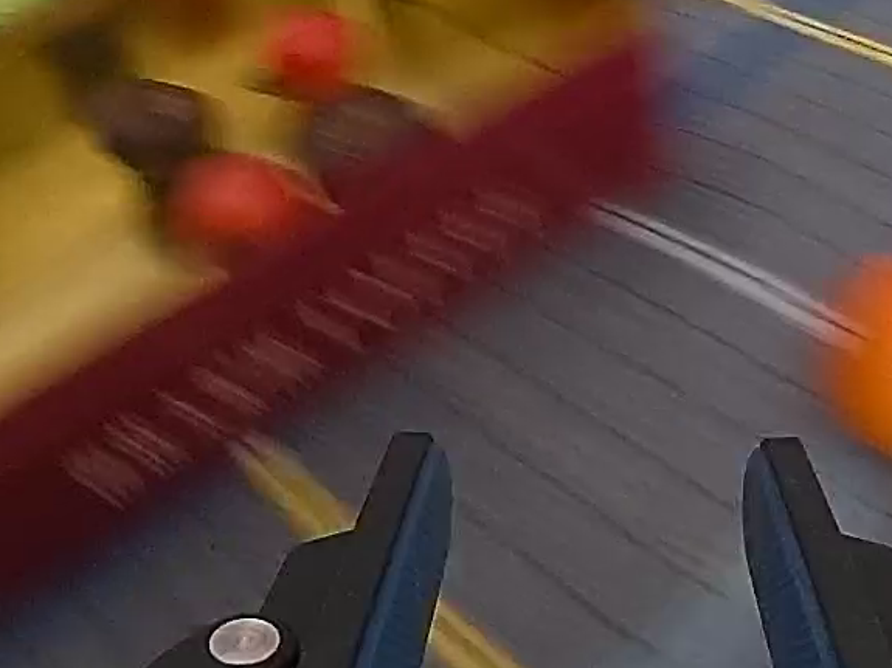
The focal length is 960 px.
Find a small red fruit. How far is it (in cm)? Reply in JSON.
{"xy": [315, 47], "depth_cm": 29.1}
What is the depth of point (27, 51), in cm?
28.8
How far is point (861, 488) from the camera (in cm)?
18.4
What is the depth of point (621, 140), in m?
0.245
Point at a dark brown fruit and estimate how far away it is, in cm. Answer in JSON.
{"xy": [349, 137], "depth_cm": 25.1}
